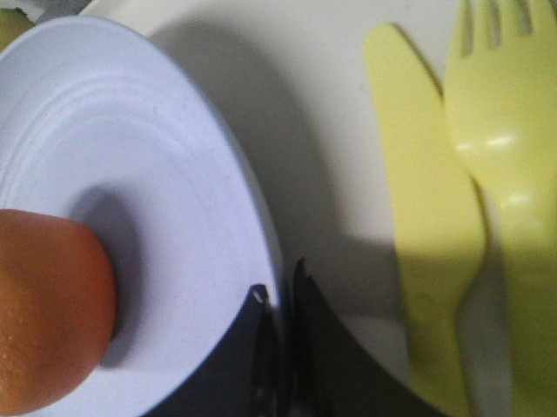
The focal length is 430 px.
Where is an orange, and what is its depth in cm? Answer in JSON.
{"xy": [57, 278], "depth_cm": 14.1}
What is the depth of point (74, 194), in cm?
18.4
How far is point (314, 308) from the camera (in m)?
0.096
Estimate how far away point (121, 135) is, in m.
0.167
